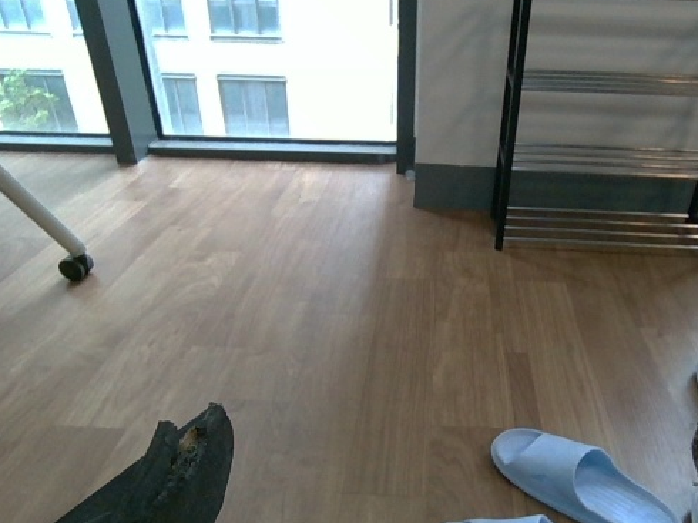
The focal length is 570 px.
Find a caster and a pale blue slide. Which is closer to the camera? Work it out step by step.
Caster: pixel (73, 268), depth: about 116.9 cm
Pale blue slide: pixel (573, 476), depth: about 67.1 cm
Comparison: 67.1 < 116.9
Answer: pale blue slide
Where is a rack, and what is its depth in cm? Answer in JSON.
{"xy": [665, 227], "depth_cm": 136.9}
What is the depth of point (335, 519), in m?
0.67
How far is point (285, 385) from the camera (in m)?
0.87
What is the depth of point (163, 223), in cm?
140.1
